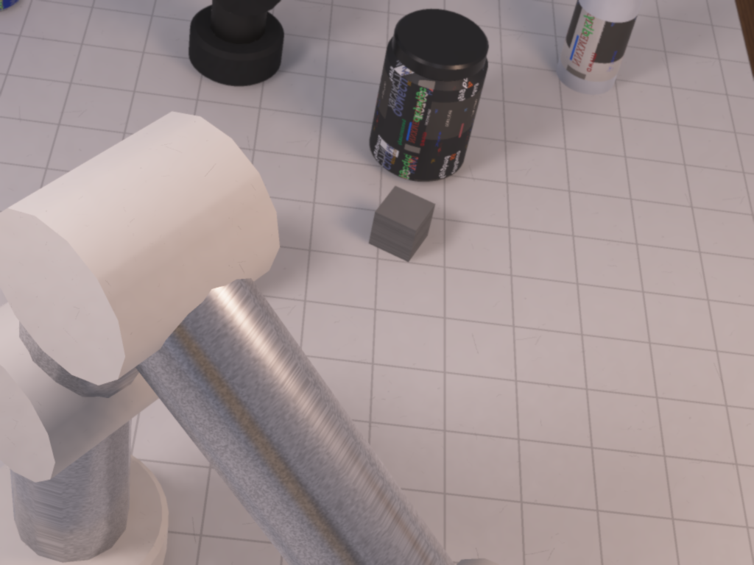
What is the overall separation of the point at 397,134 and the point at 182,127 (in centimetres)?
49.4

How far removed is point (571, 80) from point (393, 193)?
0.26m

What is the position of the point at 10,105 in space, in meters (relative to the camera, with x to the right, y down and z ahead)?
(-0.295, -0.143, 1.131)

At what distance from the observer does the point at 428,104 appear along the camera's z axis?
107.3 cm

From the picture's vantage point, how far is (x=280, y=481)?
64.7 cm

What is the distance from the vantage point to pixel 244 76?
1.18m

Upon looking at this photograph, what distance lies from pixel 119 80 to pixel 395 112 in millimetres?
244

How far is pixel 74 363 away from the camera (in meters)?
0.62

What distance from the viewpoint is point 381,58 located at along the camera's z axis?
1241mm

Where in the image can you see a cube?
(401, 224)

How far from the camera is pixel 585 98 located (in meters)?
1.25

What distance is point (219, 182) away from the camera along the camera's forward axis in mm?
612

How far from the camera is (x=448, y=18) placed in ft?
3.58

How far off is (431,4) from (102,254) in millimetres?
791

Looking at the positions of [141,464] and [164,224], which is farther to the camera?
[141,464]

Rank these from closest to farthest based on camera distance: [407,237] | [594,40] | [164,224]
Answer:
[164,224]
[407,237]
[594,40]

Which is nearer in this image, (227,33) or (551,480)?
(551,480)

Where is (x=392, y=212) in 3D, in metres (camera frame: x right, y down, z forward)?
(0.011, -0.053, 1.061)
